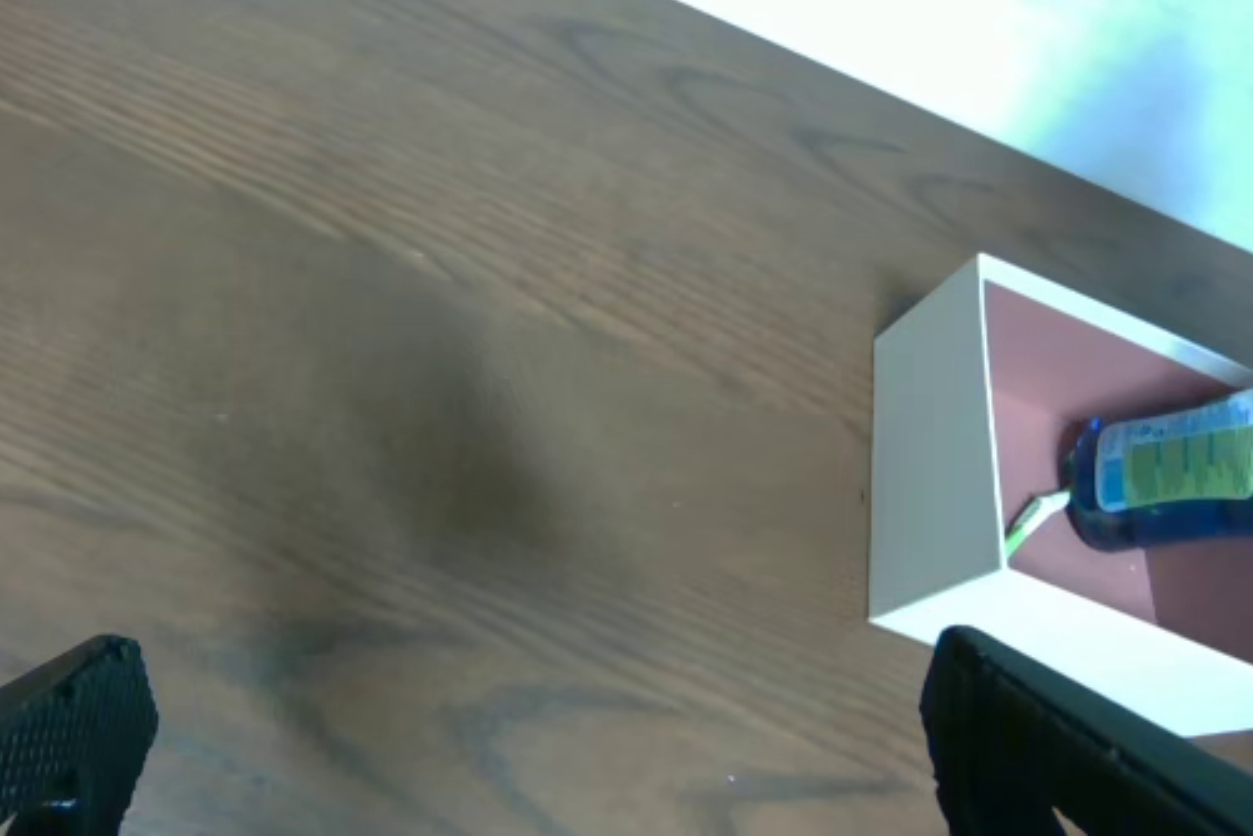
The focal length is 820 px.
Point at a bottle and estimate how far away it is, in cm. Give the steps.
Position in the image: (1201, 473)
Endpoints: (1187, 413), (1196, 538)
Size in the image = √((1196 − 1187)² + (538 − 413)²) = 125 px
True size ≈ 6.7 cm
Depth = focal length × true size ÷ size in the image = 820 × 6.7 ÷ 125 = 44.0 cm
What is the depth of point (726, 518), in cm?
42.4
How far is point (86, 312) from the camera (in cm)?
38.1
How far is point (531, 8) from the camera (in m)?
0.579
